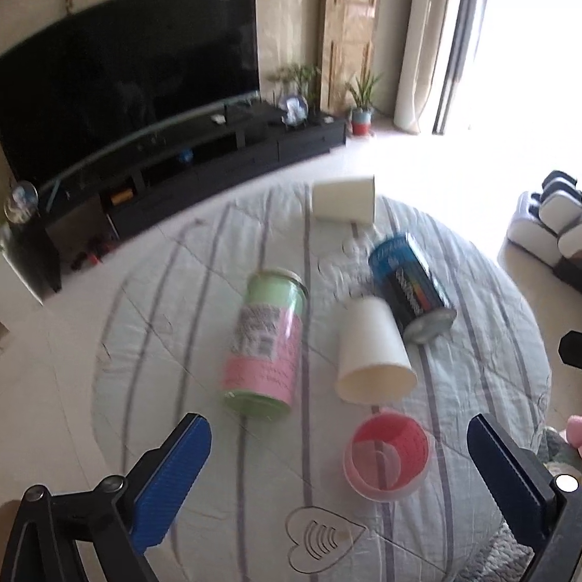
Before I pick it up, is the white paper cup near 376,373 wider than 3.2 centimetres?
[a] Yes
[b] No
a
How long is the white paper cup near 376,373 please?
[a] 17.1 centimetres
[b] 9.9 centimetres
b
Give me the range from the camera to the black TV stand near 181,164.
[a] 95.4 centimetres
[b] 140.6 centimetres
[c] 64.8 centimetres
[d] 207.1 centimetres
b
I want to know how far the blue can near 411,289 is from the camera.
[a] 21.7 centimetres
[b] 31.9 centimetres
b
